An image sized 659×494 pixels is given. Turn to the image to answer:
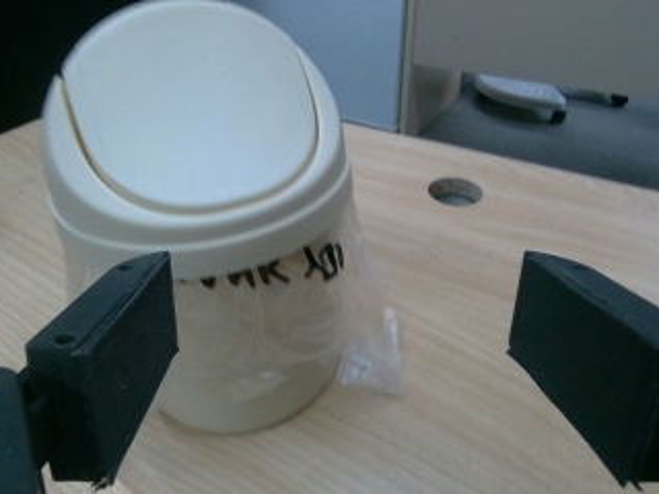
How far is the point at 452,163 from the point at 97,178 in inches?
14.88

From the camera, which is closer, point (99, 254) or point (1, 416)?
point (1, 416)

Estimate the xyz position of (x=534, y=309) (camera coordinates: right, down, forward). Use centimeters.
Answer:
(4.0, 1.2, 9.1)

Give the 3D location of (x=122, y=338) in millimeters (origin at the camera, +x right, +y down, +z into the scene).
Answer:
(-33, 15, 71)

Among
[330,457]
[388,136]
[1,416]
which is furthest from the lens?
[388,136]

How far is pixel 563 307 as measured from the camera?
8.3 cm

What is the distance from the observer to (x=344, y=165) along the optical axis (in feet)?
0.63

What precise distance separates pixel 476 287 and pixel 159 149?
9.70 inches

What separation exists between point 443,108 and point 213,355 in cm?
192.7

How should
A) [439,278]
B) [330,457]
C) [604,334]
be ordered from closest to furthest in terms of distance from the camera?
[604,334]
[330,457]
[439,278]

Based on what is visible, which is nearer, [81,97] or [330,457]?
[81,97]

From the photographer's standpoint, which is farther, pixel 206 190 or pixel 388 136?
pixel 388 136

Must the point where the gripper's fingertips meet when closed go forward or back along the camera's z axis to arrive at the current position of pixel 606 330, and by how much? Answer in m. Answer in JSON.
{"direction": "back", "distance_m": 0.039}

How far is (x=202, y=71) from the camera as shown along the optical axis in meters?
0.17

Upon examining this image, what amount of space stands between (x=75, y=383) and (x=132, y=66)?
13.2cm

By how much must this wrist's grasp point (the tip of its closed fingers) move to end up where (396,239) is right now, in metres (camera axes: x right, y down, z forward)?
(0.052, -0.012, 0.259)

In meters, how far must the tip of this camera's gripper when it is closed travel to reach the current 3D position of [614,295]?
0.06

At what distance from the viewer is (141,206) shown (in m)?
0.15

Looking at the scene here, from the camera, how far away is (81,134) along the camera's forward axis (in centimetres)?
15.7

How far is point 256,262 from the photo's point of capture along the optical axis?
0.538 feet

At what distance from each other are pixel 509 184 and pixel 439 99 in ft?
5.05

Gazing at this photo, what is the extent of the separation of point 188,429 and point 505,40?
4.623 ft

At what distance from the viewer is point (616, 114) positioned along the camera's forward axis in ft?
6.09

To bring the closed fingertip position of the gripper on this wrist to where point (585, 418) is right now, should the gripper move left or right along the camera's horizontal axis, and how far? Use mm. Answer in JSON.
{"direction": "right", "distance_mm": 41}

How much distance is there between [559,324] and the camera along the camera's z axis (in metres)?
0.08

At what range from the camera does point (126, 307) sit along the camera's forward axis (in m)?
0.07

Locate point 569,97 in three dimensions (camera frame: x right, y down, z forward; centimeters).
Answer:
(103.7, -64.8, 198.4)
